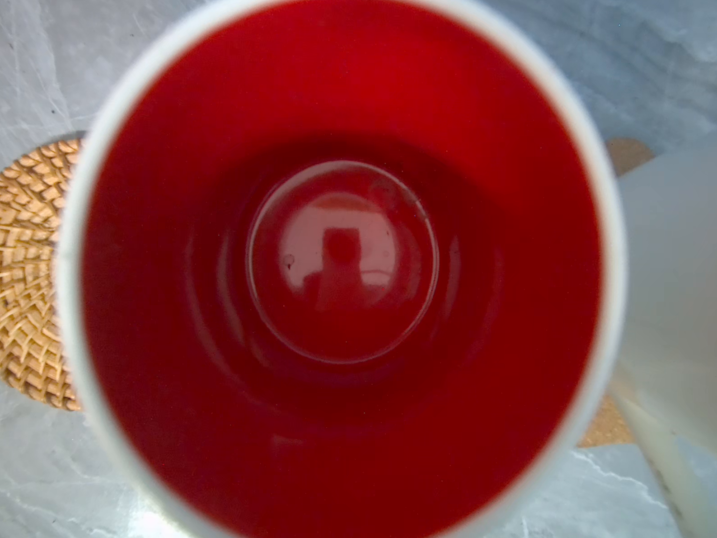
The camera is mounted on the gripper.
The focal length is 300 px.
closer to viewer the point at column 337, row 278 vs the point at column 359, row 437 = The point at column 359, row 437.
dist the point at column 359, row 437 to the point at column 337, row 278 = 5.7 centimeters.
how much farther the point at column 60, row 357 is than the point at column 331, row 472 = 6.2 centimeters.
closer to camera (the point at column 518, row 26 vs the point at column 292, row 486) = The point at column 292, row 486.
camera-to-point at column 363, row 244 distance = 11.9 centimeters.
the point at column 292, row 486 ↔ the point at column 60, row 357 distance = 13.1 centimeters.
